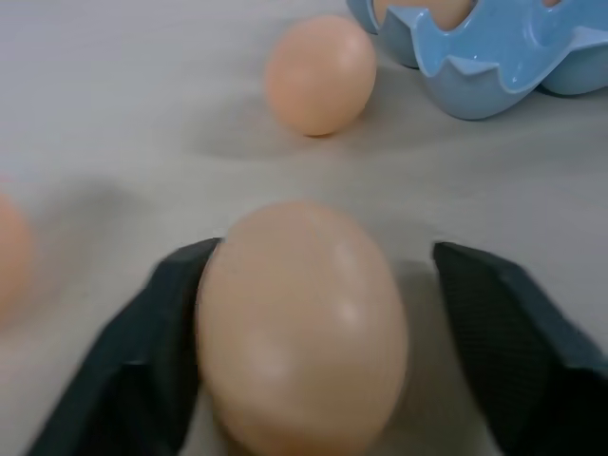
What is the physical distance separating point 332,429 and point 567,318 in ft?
0.15

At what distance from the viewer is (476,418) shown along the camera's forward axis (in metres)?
0.08

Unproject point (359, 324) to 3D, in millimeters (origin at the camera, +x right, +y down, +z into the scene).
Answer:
(10, 17, 66)

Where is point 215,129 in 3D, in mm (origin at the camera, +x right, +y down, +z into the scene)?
(-34, -39, 145)

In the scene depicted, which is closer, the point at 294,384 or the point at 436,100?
the point at 294,384

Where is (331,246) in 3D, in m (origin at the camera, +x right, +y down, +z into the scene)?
(0.005, 0.003, 0.074)

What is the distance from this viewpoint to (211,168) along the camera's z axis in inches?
5.18

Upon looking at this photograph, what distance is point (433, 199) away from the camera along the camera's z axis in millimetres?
116

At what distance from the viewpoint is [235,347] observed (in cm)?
6.6

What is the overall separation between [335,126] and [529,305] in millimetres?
89

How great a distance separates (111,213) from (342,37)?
93mm

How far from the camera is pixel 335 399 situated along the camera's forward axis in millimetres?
62

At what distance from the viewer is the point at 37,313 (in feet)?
0.31

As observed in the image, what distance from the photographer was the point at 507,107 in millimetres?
133

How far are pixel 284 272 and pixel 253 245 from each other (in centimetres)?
1.0

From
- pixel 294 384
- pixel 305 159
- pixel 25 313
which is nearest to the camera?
pixel 294 384

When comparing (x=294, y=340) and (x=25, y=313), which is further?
(x=25, y=313)

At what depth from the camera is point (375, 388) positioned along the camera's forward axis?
6.6 centimetres

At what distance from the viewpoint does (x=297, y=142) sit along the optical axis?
0.14 meters

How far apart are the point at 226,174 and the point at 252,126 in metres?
0.03

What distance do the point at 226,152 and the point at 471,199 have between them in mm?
85

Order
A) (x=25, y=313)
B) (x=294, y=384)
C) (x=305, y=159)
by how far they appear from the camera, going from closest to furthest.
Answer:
(x=294, y=384), (x=25, y=313), (x=305, y=159)

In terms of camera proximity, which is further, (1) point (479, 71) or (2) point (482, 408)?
(1) point (479, 71)
